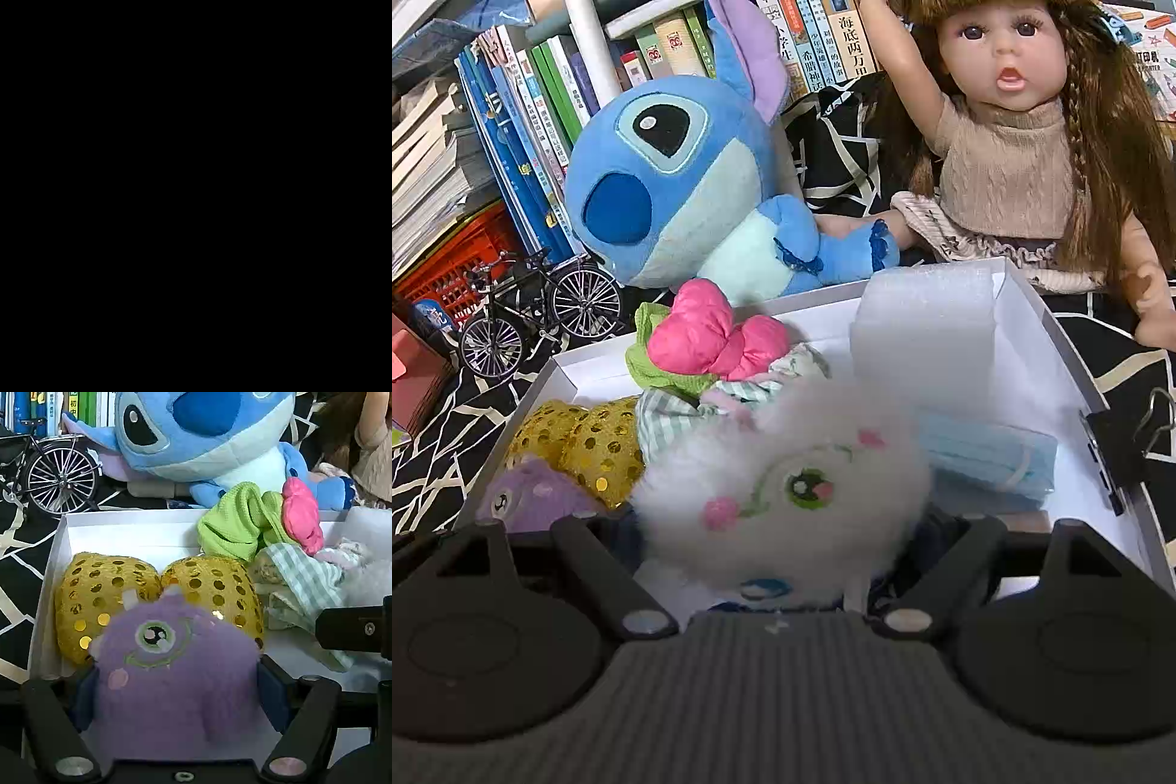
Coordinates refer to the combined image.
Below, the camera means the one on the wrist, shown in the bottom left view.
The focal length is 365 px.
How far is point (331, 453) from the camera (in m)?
0.355
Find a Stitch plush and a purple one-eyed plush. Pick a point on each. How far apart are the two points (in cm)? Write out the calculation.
Stitch plush: at (210, 398), depth ≈ 22.2 cm
Purple one-eyed plush: at (176, 671), depth ≈ 12.2 cm
Offset in the image plane ≈ 15.1 cm
Depth offset = 22.2 - 12.2 = 10.0 cm
Total distance = sqrt(offset in the image plane^2 + depth offset^2) = sqrt(15.1^2 + 10.0^2) = 18.1 cm
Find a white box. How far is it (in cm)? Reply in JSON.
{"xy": [108, 524], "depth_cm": 24.7}
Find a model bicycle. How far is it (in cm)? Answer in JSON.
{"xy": [6, 476], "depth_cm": 29.6}
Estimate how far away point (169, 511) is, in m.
0.252
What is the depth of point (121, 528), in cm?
24.8
